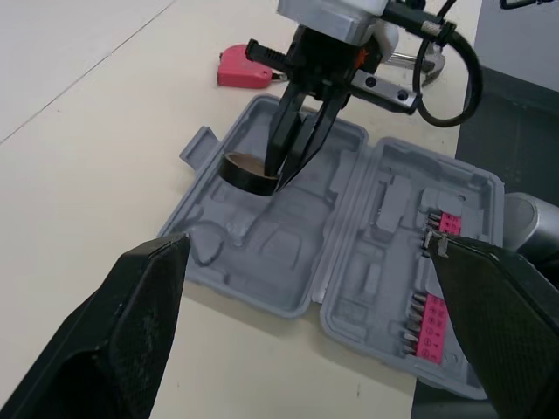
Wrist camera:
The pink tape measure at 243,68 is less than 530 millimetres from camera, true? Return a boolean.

true

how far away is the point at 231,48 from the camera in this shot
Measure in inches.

15.4 inches

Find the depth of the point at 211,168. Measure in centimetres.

28.5 centimetres

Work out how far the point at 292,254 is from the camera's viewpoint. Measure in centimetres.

26.4 centimetres

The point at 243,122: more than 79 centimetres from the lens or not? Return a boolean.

false

